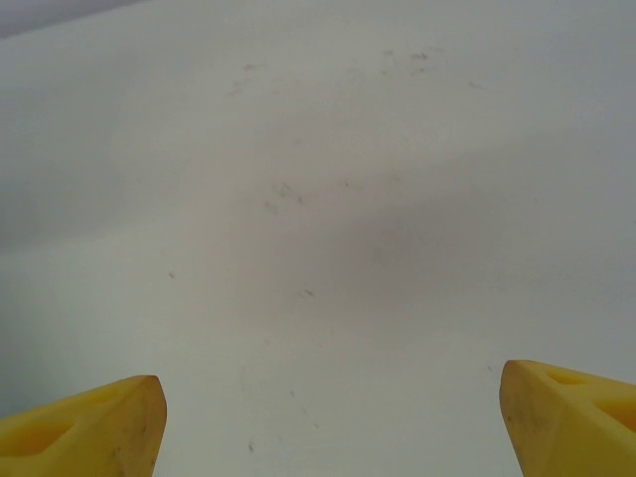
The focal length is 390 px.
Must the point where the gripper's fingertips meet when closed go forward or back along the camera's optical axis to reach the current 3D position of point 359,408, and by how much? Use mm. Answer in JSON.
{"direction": "forward", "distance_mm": 124}

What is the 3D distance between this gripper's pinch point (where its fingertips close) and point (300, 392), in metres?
0.145

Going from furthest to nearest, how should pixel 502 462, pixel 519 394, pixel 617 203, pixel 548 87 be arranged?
pixel 548 87 → pixel 617 203 → pixel 502 462 → pixel 519 394

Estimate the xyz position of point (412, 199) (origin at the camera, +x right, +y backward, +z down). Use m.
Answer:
(0.063, -0.263, -0.026)

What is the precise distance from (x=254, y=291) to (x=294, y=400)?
73 mm

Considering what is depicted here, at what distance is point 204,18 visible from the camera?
1.243 ft

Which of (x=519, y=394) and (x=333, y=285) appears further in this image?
(x=333, y=285)

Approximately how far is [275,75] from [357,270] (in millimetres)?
191

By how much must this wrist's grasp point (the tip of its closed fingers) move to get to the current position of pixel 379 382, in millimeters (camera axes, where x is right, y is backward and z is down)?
(33, -128, 47)

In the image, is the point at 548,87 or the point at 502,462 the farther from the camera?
the point at 548,87

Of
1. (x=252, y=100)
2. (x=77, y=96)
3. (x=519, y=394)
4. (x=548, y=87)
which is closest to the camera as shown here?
(x=519, y=394)

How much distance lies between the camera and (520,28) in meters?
0.305

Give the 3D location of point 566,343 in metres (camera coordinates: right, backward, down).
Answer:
(0.136, -0.212, 0.058)

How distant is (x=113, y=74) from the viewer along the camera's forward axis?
0.371m

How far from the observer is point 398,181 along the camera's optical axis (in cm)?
27.1

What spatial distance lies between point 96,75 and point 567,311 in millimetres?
439

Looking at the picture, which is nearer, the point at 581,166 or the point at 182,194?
the point at 581,166

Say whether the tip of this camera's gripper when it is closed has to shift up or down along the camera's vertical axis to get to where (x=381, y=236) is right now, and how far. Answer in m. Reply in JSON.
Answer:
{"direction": "up", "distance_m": 0.037}

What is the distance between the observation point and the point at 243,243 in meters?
0.273

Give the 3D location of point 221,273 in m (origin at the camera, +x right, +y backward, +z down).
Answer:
(-0.068, -0.267, 0.025)

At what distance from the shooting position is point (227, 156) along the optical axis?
0.307 metres

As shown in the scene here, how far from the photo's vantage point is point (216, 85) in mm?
340

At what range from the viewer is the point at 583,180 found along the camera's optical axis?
0.810 ft

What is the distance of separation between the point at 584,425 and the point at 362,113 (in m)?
0.268

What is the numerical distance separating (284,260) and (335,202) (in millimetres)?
54

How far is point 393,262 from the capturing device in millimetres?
248

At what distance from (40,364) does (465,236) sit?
0.979 ft
